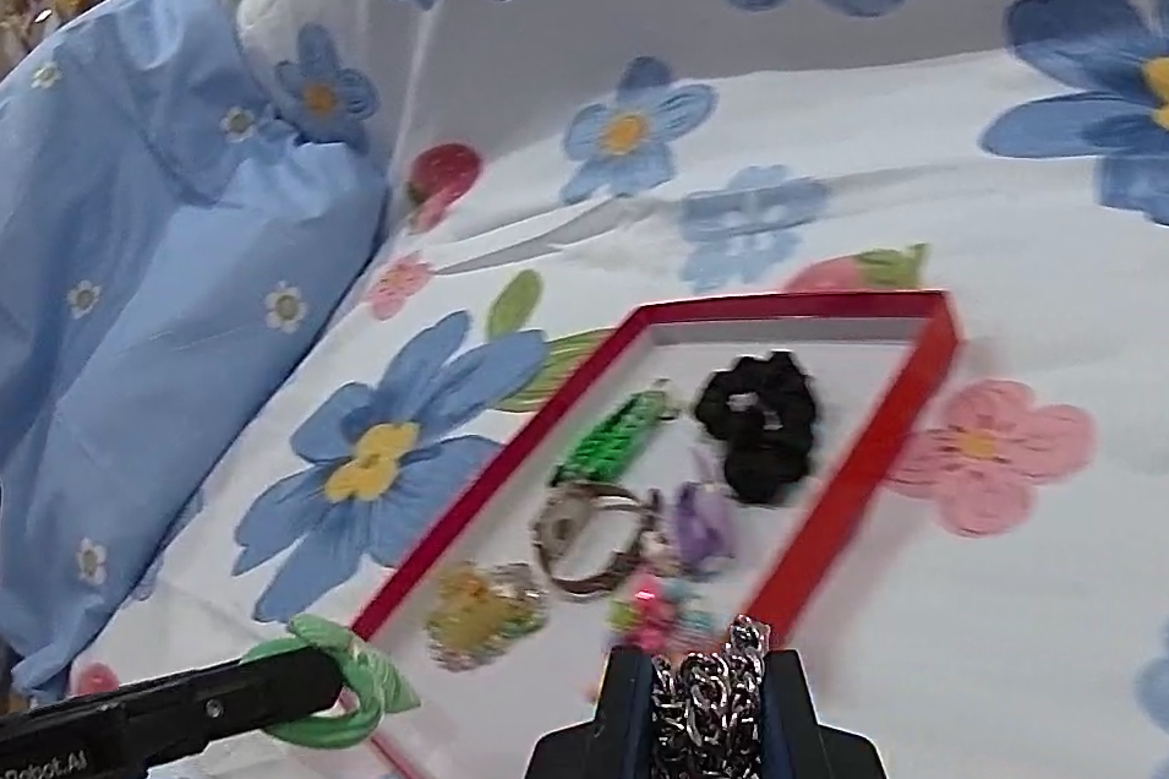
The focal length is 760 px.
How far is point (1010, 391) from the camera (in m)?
0.29
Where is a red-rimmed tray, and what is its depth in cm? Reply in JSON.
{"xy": [927, 382], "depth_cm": 30.7}
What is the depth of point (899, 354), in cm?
34.3
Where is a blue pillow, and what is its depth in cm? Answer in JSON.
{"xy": [107, 272], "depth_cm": 65.6}
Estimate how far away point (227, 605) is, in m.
0.45
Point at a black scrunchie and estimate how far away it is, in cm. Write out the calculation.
Pixel: (761, 419)
Edges: (720, 449), (818, 403)
Size in the image = sqrt((818 - 720)**2 + (449 - 403)**2) = 108 px
Real size ~ 4.7 cm
Distance = focal length * real size / size in the image = 760 * 4.7 / 108 = 33.1 cm
